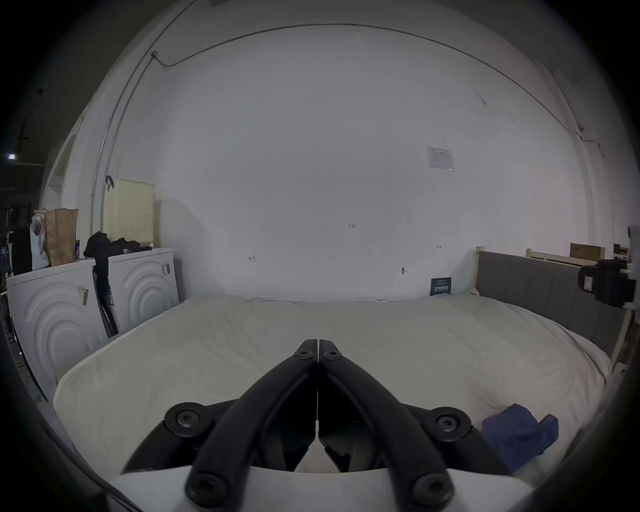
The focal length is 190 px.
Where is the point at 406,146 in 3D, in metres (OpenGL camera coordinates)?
(0.587, 0.758, -1.070)

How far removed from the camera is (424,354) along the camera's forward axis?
52.6 centimetres

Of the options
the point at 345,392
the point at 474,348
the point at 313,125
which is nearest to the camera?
the point at 345,392

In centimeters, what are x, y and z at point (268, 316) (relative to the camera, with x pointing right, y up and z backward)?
(-25.6, -29.1, -88.3)

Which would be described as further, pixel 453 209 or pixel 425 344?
pixel 453 209

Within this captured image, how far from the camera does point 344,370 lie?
0.07 meters

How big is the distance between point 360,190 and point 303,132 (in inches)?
21.85

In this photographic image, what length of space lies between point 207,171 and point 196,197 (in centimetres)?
20.8

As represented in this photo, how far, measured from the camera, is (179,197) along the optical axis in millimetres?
1175

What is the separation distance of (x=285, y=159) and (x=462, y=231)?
52.20 inches

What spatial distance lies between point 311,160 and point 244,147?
19.63 inches

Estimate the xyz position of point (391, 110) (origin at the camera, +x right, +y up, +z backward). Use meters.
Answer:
(0.513, 1.057, -1.039)

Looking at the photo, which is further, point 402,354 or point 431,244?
point 431,244

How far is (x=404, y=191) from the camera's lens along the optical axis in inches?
43.61

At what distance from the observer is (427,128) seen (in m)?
1.04

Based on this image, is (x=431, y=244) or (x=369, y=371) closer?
(x=369, y=371)

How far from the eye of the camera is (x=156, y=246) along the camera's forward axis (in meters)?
1.22

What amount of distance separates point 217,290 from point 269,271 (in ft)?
1.45

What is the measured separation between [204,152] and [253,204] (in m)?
0.64

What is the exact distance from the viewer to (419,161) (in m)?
1.08

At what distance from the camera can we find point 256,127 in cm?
109.6

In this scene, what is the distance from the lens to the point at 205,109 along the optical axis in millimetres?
1082

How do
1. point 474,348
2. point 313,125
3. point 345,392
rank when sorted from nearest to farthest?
1. point 345,392
2. point 474,348
3. point 313,125
